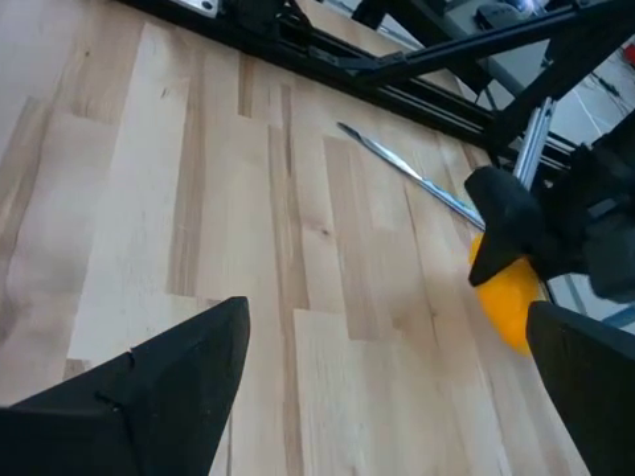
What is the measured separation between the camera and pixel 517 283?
362 mm

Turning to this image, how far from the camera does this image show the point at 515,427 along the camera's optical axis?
34.6 centimetres

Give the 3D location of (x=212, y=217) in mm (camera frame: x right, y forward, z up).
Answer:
(-76, 318, 15)

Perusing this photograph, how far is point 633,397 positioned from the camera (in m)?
0.068

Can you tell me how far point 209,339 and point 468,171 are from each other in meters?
0.518

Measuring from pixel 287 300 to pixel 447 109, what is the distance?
415 millimetres

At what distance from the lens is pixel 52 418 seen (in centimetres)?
4.8

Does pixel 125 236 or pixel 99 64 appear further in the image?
pixel 99 64

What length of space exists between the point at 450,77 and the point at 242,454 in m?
0.622

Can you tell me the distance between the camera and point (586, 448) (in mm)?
81

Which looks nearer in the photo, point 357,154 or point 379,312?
point 379,312

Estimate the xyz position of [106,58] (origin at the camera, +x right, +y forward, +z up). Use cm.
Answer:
(-16.6, 35.1, 14.2)

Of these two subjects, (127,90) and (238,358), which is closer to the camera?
(238,358)

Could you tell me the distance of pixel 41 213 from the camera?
0.865 feet

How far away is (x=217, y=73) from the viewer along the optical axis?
1.334 feet

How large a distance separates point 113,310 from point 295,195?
0.172m

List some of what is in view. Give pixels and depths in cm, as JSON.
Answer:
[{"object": "slim pale knife", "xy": [409, 171], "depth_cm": 46.5}]

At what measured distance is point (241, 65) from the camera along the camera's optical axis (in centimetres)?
42.9
